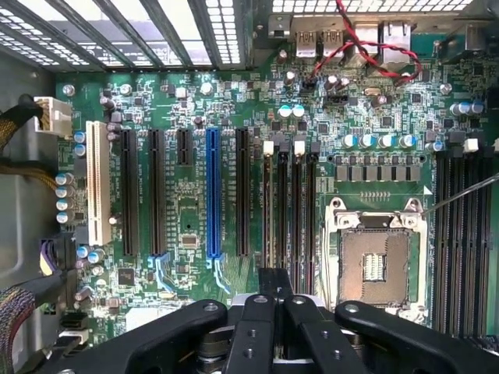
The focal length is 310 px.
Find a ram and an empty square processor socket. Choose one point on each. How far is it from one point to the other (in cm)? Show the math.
Ram: pixel (268, 210), depth ≈ 22.2 cm
Empty square processor socket: pixel (376, 261), depth ≈ 22.3 cm
Gap in the image plane ≈ 8.7 cm
Depth gap = 22.3 - 22.2 = 0.1 cm
Total distance = sqrt(gap in the image plane^2 + depth gap^2) = sqrt(8.7^2 + 0.1^2) = 8.7 cm
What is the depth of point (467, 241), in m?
0.22
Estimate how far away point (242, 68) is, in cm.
21.6
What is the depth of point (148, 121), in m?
0.22
